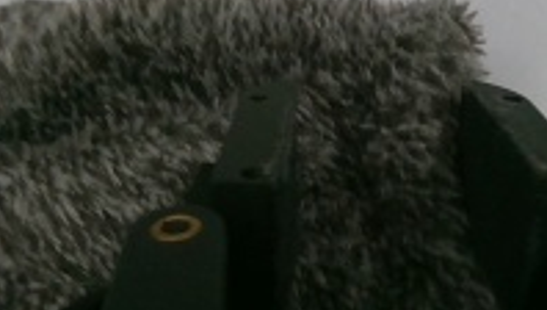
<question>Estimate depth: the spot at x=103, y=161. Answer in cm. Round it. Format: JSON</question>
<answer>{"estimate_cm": 11}</answer>
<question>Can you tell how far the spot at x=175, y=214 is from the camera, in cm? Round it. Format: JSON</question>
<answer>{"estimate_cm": 7}</answer>
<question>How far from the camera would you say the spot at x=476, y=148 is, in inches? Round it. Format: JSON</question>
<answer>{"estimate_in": 3}</answer>
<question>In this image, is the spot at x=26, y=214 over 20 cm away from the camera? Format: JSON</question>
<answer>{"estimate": false}</answer>
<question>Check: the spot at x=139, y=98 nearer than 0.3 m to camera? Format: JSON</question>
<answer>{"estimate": true}</answer>
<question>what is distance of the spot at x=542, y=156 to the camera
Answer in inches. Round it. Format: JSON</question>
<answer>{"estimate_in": 3}</answer>
